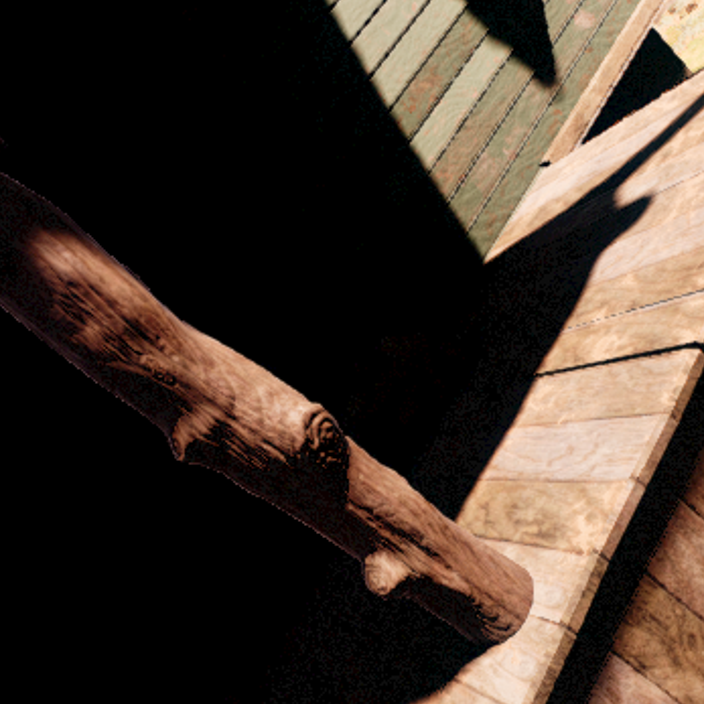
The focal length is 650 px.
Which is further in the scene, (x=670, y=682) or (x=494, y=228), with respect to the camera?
(x=494, y=228)

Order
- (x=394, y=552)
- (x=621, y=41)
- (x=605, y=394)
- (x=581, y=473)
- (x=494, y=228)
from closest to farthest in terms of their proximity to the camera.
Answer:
(x=394, y=552)
(x=581, y=473)
(x=605, y=394)
(x=494, y=228)
(x=621, y=41)

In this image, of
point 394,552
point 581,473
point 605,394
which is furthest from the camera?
point 605,394

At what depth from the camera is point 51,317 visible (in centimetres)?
148

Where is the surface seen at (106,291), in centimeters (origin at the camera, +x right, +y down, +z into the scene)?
(-56, -13, 148)

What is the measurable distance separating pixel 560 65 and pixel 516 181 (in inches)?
39.8

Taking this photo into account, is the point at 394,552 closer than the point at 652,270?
Yes

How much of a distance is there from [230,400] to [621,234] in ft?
7.10

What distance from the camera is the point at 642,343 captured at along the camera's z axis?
2.31m

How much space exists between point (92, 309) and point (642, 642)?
1821 mm

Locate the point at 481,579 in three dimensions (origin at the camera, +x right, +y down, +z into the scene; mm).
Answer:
(364, 646, 1800)

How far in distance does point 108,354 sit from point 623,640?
5.48ft

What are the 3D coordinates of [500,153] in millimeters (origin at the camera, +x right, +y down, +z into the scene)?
(974, -1304, 4498)

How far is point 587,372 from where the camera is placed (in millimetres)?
2489

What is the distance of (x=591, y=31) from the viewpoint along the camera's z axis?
16.5 ft

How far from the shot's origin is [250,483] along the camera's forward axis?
1655 millimetres

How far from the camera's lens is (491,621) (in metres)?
1.82

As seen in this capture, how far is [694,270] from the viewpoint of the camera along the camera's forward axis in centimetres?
236

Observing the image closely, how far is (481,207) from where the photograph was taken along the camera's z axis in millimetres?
4348

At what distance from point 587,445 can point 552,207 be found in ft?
7.03

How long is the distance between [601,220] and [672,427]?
1.56 m

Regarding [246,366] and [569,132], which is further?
[569,132]

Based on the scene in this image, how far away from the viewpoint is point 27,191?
1499 millimetres
